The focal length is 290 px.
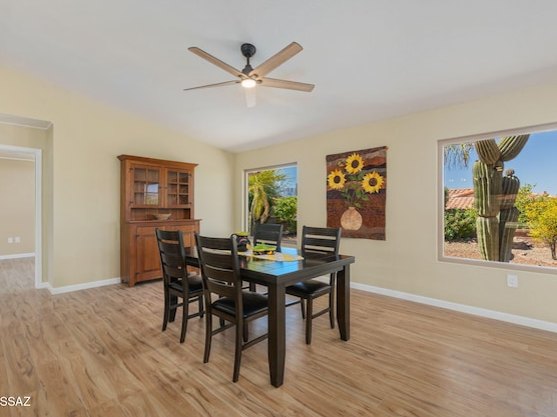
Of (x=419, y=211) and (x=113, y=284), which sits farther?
(x=113, y=284)

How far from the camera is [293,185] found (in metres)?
5.22

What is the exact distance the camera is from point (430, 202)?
364 cm

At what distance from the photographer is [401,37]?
2428mm

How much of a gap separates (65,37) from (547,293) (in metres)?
5.44

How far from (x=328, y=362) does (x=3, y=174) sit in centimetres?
783

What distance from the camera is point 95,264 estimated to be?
4.29 metres

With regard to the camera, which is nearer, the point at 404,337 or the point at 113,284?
the point at 404,337

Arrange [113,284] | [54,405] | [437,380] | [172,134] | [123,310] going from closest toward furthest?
[54,405]
[437,380]
[123,310]
[113,284]
[172,134]

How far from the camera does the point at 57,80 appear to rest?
12.4ft

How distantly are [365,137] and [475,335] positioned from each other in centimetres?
265

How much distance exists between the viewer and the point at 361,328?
115 inches

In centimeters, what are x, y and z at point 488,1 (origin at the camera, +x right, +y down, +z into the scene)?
(140, -139, 203)

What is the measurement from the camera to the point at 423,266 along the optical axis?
12.1 feet

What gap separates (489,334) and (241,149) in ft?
15.5

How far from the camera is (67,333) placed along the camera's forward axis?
271cm

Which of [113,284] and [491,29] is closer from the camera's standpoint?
[491,29]

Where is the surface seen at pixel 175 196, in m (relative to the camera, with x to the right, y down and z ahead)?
(-1.80, -0.21, 5.03)

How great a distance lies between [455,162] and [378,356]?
2459 millimetres

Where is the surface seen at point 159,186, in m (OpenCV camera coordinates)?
(-1.97, -0.37, 4.75)

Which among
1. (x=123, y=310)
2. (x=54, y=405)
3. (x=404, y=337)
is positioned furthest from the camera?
(x=123, y=310)

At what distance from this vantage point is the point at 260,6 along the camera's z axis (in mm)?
2242

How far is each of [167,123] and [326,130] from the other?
8.68 feet
